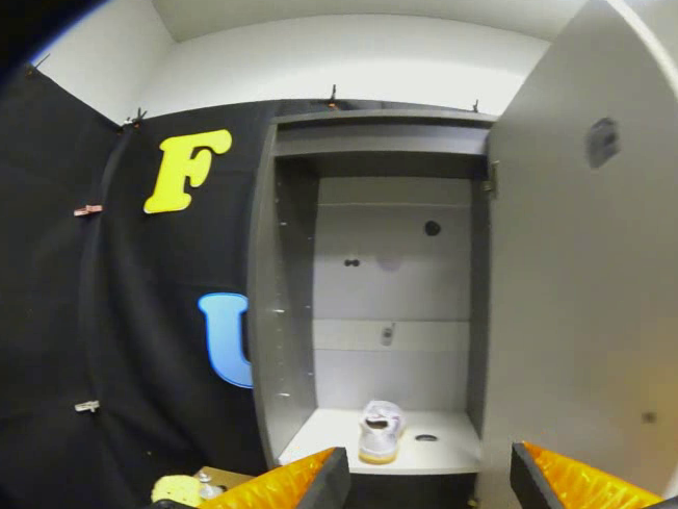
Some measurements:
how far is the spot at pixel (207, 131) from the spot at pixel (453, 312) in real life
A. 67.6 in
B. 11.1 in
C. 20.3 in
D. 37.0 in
D
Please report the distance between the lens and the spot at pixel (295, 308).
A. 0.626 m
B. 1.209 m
A
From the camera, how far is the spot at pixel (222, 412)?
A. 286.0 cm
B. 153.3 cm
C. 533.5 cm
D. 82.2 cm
D
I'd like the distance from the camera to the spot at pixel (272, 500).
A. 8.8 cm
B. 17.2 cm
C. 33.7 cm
A
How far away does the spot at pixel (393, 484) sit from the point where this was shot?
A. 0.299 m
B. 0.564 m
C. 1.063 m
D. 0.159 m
B
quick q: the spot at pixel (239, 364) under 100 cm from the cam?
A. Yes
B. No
A
